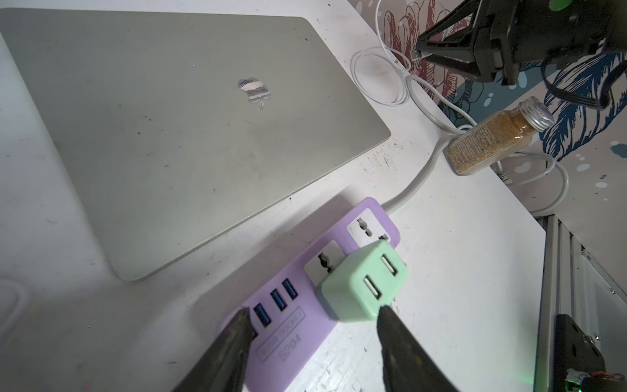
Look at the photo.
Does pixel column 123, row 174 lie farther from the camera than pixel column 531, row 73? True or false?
false

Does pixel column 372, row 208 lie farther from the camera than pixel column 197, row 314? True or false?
true

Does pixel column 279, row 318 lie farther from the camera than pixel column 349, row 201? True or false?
false

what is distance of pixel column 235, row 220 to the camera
around 16.4 centimetres

